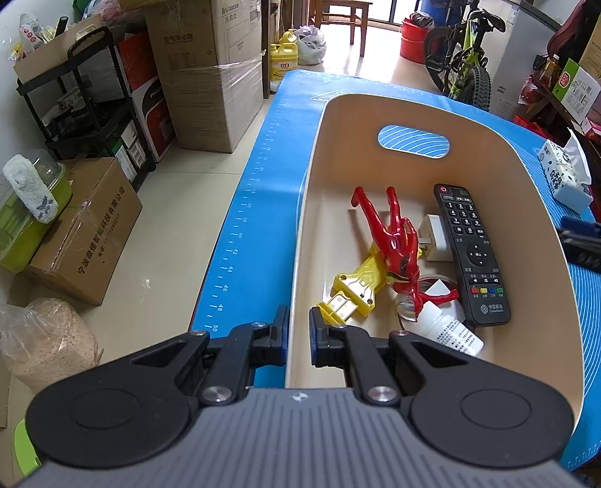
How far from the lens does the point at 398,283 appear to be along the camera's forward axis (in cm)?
21.1

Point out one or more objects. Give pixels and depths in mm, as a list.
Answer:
- beige bin (526,210): 196 mm
- black remote (471,255): 231 mm
- yellow toy (357,289): 230 mm
- white charger (433,236): 258 mm
- white bottle (455,330): 182 mm

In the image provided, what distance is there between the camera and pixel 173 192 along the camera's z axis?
914mm

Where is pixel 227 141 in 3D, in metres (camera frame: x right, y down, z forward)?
(-0.276, -0.389, 0.975)

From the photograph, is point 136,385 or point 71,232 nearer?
point 136,385

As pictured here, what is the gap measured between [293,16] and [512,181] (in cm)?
200.5

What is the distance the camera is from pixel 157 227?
2.718 ft

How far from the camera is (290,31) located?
4.292 feet

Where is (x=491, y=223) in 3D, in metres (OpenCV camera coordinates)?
(0.203, -0.023, 0.251)

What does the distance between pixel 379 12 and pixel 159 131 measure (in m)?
2.785

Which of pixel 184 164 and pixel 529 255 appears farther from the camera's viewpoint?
pixel 184 164

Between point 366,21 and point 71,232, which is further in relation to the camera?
point 366,21

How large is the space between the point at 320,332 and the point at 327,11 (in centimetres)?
303.0

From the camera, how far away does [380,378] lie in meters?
0.063

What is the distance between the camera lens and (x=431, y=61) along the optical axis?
841 millimetres

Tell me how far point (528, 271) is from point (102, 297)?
0.947 meters

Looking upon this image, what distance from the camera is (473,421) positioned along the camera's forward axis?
4.2cm

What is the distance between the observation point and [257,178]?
0.332m
